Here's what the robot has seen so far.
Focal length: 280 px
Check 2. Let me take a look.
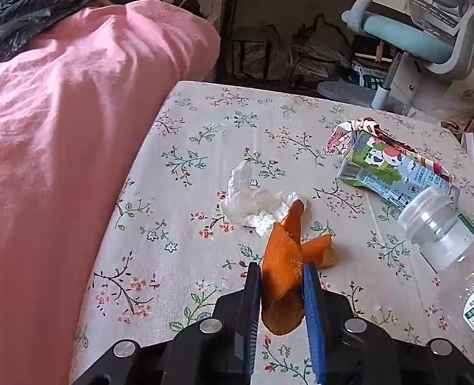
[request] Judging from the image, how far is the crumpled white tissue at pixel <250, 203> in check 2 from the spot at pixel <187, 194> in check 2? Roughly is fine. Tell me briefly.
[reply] About 6 centimeters, straight-line.
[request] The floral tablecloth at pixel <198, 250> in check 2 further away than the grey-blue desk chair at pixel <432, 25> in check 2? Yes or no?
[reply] no
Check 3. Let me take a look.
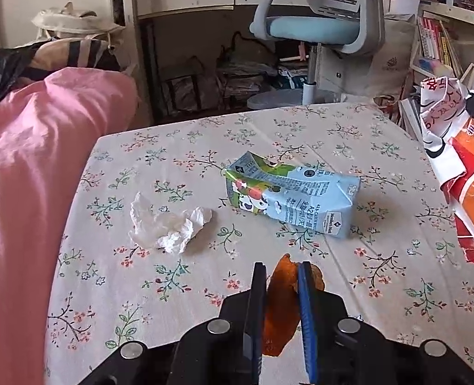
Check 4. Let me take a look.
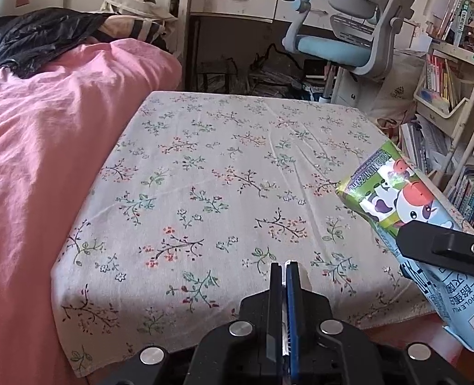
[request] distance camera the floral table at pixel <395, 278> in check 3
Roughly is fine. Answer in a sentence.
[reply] It's roughly 21 centimeters from the lens.
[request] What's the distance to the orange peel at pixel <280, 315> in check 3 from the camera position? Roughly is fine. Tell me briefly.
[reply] Looks like 10 centimeters.
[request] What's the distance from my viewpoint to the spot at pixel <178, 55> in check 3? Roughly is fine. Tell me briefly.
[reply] Somewhere near 156 centimeters.
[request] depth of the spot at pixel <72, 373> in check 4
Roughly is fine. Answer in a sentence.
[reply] The depth is 19 centimeters.
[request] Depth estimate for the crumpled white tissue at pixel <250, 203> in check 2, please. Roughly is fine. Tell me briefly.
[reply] About 23 centimeters.
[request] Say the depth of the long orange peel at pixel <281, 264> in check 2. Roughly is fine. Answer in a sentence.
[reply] I'd estimate 13 centimeters.
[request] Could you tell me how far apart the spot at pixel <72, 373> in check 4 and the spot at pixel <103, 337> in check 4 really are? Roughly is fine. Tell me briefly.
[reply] Somewhere around 6 centimeters.
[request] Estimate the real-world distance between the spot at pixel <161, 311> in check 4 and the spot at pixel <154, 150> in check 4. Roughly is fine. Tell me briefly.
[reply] Roughly 25 centimeters.
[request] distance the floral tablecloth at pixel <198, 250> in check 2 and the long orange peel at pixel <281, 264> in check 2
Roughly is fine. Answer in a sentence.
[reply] That's roughly 10 centimeters.
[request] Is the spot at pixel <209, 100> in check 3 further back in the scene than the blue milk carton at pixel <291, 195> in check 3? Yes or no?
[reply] yes
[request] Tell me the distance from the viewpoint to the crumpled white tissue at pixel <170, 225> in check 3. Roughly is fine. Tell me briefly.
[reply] 26 centimeters.
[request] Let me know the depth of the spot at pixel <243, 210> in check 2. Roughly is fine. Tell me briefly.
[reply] Looks like 23 centimeters.
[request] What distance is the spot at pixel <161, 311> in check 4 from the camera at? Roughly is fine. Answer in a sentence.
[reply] That's 21 centimeters.
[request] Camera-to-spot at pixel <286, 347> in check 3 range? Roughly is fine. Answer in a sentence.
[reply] The spot at pixel <286, 347> in check 3 sits about 17 centimeters away.
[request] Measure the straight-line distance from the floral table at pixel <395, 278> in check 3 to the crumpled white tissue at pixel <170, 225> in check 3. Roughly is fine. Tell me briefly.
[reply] Around 21 centimeters, point to point.
